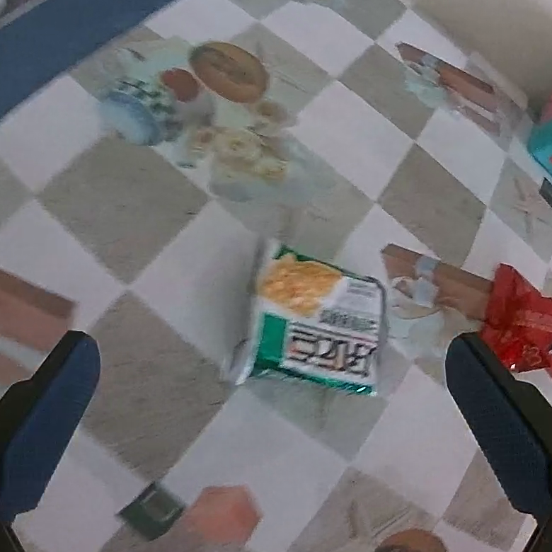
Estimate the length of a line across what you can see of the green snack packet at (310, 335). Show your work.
Real size ≈ 5.2 cm
Endpoints: (302, 381), (324, 262)
Size in pixels = √((324 − 302)² + (381 − 262)²) = 121 px
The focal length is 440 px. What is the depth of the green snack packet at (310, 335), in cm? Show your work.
Depth = focal length × real size ÷ size in pixels = 440 × 5.2 ÷ 121 = 18.9 cm
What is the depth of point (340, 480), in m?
0.18
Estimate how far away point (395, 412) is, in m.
0.20
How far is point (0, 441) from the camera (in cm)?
6.1
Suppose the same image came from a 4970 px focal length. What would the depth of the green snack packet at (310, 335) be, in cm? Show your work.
Depth = focal length × real size ÷ size in pixels = 4970 × 5.2 ÷ 121 = 213.6 cm
